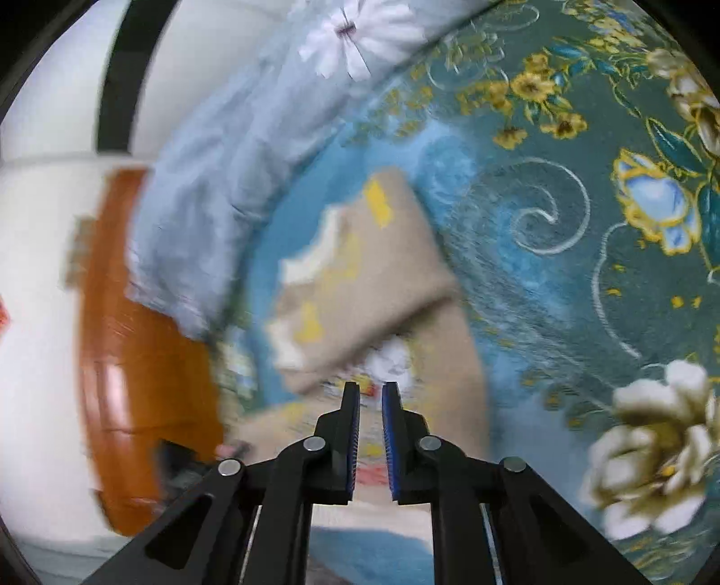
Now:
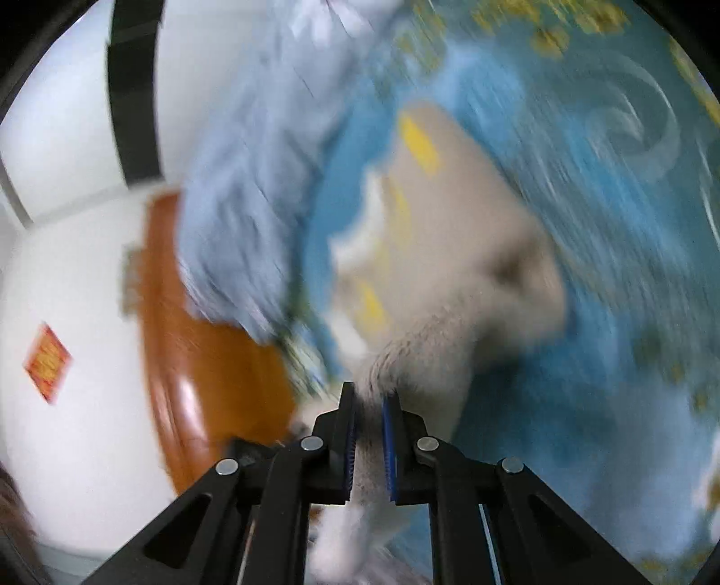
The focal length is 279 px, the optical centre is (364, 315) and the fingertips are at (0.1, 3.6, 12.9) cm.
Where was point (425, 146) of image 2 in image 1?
[383, 201]
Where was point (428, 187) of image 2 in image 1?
[378, 235]
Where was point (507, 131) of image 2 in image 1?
[450, 204]
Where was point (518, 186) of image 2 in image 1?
[446, 250]
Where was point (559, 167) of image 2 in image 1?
[482, 242]
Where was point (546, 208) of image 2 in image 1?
[464, 271]
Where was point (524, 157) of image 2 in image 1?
[457, 229]
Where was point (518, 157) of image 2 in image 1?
[452, 228]
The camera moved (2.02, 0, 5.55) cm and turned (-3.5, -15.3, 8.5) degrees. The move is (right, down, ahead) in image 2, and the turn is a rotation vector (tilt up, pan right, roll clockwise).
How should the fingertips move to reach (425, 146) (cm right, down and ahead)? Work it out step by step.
In image 1: (383, 201)
Lens distortion: too large to triangulate
Depth by eye ~ 19.2 cm
Right of the camera ~ 4.9 cm
Down from the camera ~ -13.7 cm
Offset = (right, down, depth) - fingertips = (4.9, -13.7, 19.2) - (0.1, 3.6, 12.9) = (4.8, -17.3, 6.3) cm
If I closed now, would that point be between the fingertips? no
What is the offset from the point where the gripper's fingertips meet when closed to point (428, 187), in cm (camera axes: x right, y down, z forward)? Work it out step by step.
In image 1: (378, 235)
Lens distortion: too large to triangulate
Depth by eye ~ 19.8 cm
Right of the camera ~ 5.0 cm
Down from the camera ~ -10.0 cm
Offset = (right, down, depth) - fingertips = (5.0, -10.0, 19.8) - (0.1, 3.6, 12.9) = (4.9, -13.6, 6.9) cm
If I closed now, would that point be between the fingertips? no
